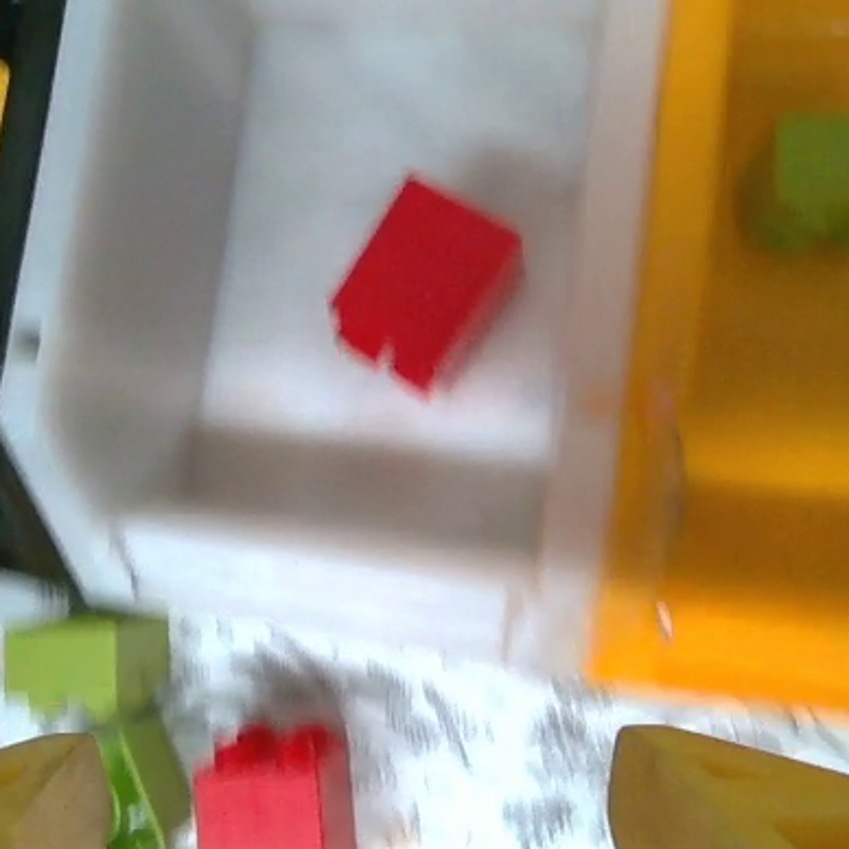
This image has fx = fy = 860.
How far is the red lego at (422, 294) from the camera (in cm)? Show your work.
True span ≈ 4.3 cm
Edge pixels: (379, 364), (474, 210)
Span in pixels = √((474 − 379)² + (364 − 210)²) = 181 px
Distance from the camera = focal length × true span ÷ span in pixels = 860 × 4.3 ÷ 181 = 20.4 cm
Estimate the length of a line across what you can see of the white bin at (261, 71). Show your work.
True span ≈ 11.9 cm
Edge pixels: (29, 229), (633, 298)
Span in pixels = √((633 − 29)² + (298 − 229)²) = 608 px
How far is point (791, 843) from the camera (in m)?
0.068
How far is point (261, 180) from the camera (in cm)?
24.6
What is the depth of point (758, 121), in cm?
21.5
